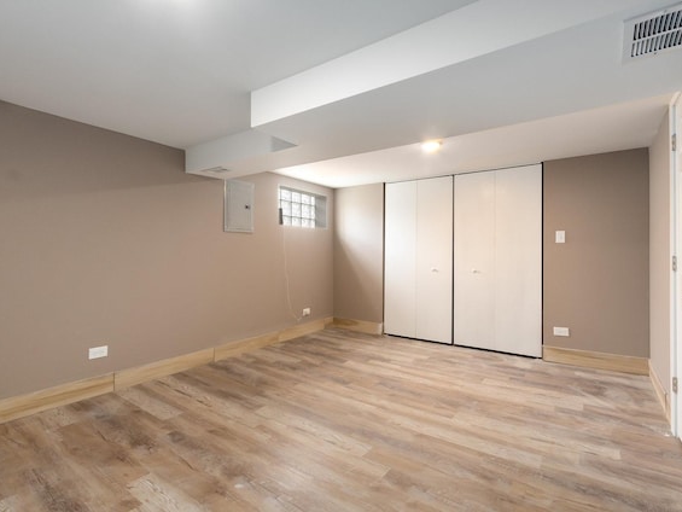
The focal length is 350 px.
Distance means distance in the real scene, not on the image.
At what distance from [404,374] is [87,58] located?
339 centimetres

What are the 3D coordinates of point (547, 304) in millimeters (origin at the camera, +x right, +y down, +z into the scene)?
(2322, 551, 3881)

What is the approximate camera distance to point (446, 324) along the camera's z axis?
4.55 meters

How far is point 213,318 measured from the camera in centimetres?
386

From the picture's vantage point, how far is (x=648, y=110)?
250 centimetres

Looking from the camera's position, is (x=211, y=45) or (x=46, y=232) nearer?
(x=211, y=45)

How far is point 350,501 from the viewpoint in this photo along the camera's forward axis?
167 centimetres

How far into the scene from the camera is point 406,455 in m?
2.04

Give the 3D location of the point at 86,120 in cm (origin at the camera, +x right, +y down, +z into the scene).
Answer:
(-203, -108, 276)

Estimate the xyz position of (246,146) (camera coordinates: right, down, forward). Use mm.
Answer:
(-832, -963, 3057)

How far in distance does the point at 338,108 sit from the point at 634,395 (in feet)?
10.9

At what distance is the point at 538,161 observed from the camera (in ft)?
12.7

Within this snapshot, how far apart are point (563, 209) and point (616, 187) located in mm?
493

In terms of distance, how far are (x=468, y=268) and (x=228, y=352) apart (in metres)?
3.09

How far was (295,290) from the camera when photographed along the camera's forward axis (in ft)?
16.1

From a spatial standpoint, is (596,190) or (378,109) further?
(596,190)

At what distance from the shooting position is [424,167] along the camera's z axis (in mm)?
4163

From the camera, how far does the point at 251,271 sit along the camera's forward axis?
4302 millimetres

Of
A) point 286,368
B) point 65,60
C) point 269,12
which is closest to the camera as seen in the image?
point 269,12

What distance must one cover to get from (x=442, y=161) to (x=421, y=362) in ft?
7.37

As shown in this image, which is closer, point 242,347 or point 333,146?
point 333,146

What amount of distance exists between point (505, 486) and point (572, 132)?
277 centimetres

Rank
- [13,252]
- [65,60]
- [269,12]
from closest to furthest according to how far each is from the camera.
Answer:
[269,12] → [65,60] → [13,252]
